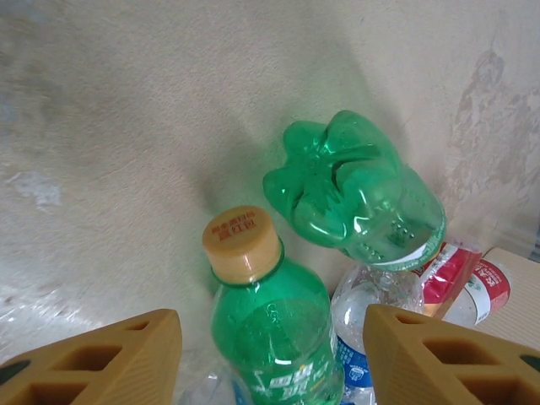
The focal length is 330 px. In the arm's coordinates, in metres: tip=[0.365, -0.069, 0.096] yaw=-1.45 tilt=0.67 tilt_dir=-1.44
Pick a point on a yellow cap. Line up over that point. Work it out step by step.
Yellow cap: pixel (243, 246)
Where the gripper would land: (165, 219)
Gap right in the image ≈ 0.014 m
Gap up in the image ≈ 0.002 m
Image right, in the arm's axes = (cos(yaw), sin(yaw)) = (cos(-1.45), sin(-1.45)) = (0.121, -0.993)
Image up, in the arm's axes = (-sin(yaw), cos(yaw)) = (0.993, 0.121)
Move = gap right · image right + gap up · image up = 0.014 · (0.121, -0.993) + 0.002 · (0.993, 0.121) = (0.004, -0.014) m
Goal = tip + move = (0.365, -0.069) + (0.004, -0.014) = (0.369, -0.083) m
Distance to move = √(0.004² + (-0.014)²) = 0.015 m
Lined up before moving (within 0.02 m)? 0.015 < 0.02, so yes
